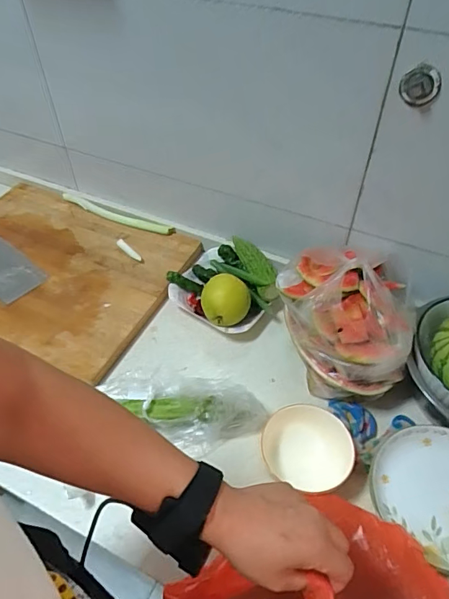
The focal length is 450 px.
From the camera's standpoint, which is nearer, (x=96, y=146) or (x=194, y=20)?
(x=194, y=20)

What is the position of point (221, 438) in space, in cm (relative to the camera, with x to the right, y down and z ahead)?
(-0.5, 20.3, 65.5)

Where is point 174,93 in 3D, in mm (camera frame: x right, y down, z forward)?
(-121, -500, 1088)

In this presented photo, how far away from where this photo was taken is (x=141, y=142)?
1.395m

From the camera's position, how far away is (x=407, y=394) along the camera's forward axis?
0.693m

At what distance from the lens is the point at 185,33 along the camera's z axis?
784 mm

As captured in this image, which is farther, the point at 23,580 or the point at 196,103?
the point at 196,103

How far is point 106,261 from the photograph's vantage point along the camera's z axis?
865 mm

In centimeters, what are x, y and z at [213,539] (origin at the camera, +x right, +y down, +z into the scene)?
(-0.8, 18.6, 34.9)

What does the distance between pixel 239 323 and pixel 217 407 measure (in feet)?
0.574

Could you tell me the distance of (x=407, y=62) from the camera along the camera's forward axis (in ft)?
1.720

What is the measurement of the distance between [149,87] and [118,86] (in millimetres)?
72

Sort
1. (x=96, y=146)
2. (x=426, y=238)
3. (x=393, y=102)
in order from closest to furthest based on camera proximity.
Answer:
(x=393, y=102) < (x=426, y=238) < (x=96, y=146)

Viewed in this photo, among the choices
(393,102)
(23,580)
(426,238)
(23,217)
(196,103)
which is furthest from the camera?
(196,103)

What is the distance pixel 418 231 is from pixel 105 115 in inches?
35.61

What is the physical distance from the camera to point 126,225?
0.930 meters

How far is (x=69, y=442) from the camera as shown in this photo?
0.335 m

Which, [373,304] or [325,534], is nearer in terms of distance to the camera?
[325,534]

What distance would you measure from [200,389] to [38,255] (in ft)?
1.502

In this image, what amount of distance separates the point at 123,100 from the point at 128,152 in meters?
0.254

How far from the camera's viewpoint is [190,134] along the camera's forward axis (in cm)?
120.7

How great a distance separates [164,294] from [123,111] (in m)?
0.620

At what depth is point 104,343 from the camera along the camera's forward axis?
2.435 ft
